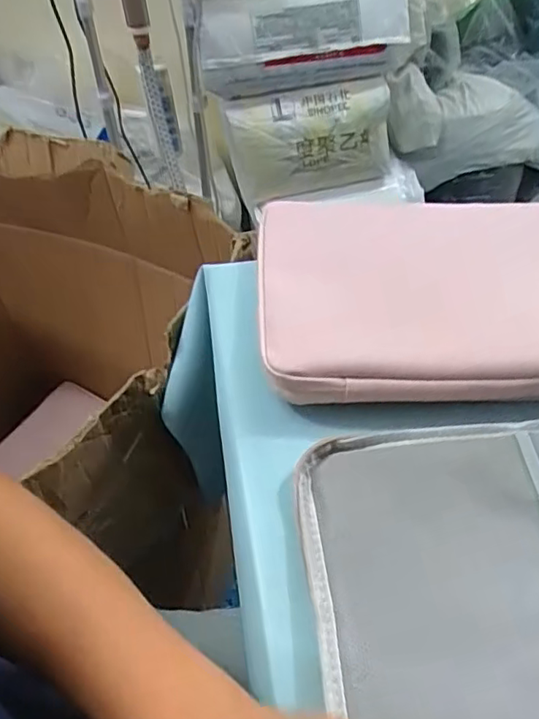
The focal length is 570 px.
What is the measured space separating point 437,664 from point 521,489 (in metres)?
0.121

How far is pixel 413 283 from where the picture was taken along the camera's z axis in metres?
0.420

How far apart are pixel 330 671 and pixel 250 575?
0.245 ft

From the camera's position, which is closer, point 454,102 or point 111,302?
point 111,302

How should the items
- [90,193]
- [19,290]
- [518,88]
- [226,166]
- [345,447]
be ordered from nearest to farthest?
[345,447]
[90,193]
[19,290]
[518,88]
[226,166]

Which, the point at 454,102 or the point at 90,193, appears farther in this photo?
the point at 454,102

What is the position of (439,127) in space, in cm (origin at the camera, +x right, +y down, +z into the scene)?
(35.8, -48.8, 118.3)

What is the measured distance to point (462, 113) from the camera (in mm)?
1197

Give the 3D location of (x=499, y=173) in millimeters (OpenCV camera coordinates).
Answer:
(575, -463, 1393)

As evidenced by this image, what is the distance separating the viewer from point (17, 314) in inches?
40.71

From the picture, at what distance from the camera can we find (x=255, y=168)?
3.752ft

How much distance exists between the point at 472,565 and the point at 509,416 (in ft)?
0.383

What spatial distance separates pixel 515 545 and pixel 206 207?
51.9 centimetres

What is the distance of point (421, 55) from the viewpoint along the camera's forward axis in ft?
3.772

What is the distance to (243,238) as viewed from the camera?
0.638 m

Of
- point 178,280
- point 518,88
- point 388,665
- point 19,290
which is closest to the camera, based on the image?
point 388,665

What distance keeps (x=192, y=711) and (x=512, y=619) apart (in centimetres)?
17.5

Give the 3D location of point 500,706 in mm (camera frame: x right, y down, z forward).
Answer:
(115, 172, 280)

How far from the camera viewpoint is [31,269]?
0.953m

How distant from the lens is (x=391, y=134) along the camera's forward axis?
1.139 metres

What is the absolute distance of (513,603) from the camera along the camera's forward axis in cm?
31.0

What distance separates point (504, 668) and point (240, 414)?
0.223 metres

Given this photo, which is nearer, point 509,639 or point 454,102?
point 509,639
